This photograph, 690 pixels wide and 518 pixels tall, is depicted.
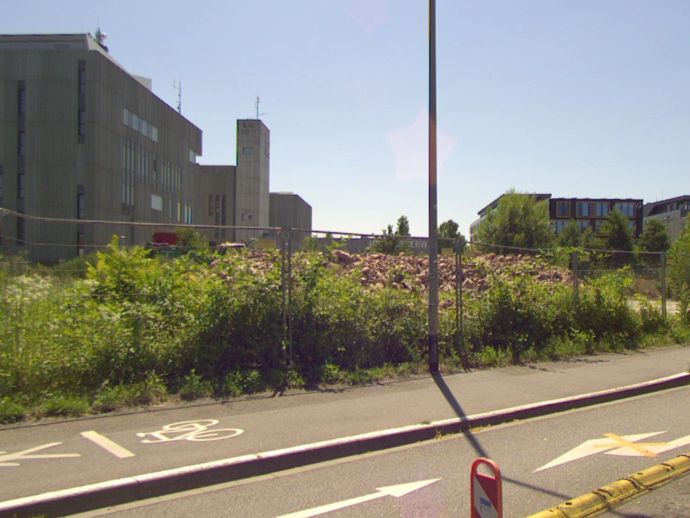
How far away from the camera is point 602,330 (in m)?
13.4

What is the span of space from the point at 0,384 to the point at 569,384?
6.95 m

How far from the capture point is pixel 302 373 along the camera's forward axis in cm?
843

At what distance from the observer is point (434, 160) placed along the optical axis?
32.3 ft

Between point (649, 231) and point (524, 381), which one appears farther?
point (649, 231)

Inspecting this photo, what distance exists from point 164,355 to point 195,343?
0.47 metres

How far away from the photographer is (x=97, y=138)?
70.4 metres

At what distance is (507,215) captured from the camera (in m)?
56.3

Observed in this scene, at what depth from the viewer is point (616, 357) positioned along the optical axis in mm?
11506

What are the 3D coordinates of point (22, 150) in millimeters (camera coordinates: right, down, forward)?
(-33541, -10835, 70314)

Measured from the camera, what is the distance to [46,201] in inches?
2761

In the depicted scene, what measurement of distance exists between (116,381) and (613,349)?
9.42 meters

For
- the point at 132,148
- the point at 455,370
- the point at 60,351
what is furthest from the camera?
the point at 132,148

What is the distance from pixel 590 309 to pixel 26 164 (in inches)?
2728

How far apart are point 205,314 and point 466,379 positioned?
12.2ft

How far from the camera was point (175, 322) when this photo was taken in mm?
8902

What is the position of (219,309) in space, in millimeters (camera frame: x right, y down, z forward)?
(-1566, 612, 8304)

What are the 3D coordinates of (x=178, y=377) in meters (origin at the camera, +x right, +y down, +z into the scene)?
(-1.99, 1.37, 7.95)

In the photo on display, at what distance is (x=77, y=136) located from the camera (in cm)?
6987

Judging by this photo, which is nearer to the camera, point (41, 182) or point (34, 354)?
point (34, 354)

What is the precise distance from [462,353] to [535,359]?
1.55 meters

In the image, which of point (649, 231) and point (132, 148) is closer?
point (649, 231)

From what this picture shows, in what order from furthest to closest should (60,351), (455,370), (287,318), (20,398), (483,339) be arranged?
(483,339) > (455,370) > (287,318) > (60,351) > (20,398)
